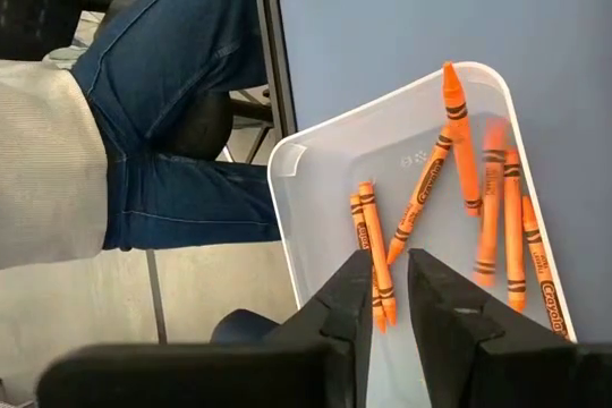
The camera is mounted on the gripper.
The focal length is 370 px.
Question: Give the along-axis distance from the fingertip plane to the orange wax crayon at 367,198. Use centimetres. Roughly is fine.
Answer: 13

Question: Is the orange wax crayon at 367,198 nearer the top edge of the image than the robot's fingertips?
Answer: yes

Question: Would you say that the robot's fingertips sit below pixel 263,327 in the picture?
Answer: no

